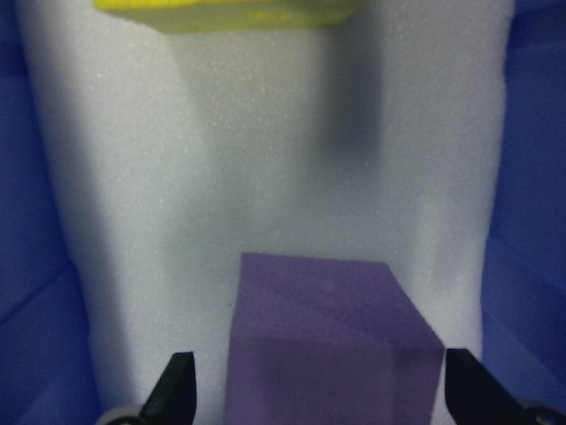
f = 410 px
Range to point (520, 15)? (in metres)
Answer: About 0.142 metres.
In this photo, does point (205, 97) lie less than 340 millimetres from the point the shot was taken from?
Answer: Yes.
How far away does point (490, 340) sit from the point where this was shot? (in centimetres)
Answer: About 17.5 centimetres.
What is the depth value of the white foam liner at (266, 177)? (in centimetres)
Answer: About 16.2 centimetres.
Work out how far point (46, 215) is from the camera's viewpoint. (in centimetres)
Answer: About 15.5 centimetres.
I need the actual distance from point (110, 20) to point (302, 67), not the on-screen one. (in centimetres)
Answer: About 7.0 centimetres.
